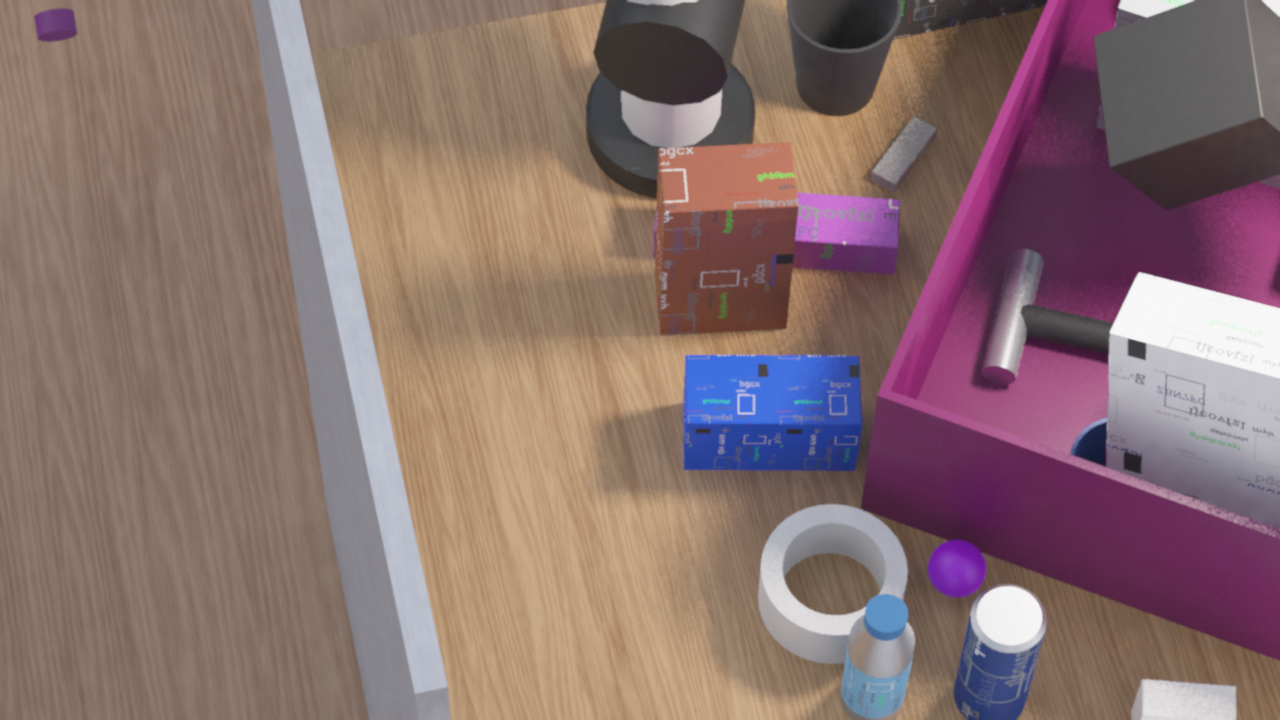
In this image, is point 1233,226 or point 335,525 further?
point 335,525

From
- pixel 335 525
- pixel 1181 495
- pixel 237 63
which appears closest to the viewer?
pixel 1181 495

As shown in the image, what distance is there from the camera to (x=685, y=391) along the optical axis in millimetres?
2433

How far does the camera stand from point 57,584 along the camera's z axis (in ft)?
10.837

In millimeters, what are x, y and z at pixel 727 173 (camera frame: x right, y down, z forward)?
(65, -138, 2406)

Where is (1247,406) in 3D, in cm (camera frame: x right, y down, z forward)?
(42.0, 3.2, 225.4)

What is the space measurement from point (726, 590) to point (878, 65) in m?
0.456

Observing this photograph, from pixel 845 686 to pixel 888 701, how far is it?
34 mm

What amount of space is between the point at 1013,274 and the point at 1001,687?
379 millimetres

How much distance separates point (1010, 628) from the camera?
226.2 centimetres

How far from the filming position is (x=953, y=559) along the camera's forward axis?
94.19 inches

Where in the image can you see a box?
(771, 412)

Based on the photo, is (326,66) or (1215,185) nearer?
(1215,185)

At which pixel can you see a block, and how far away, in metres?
(904,154), 2.611 metres

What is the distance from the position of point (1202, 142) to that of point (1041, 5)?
0.376 meters

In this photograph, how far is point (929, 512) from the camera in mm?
2424

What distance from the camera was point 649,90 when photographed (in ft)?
8.184

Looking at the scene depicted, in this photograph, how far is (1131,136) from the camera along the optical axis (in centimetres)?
238.5

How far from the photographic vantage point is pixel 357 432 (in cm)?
207.9
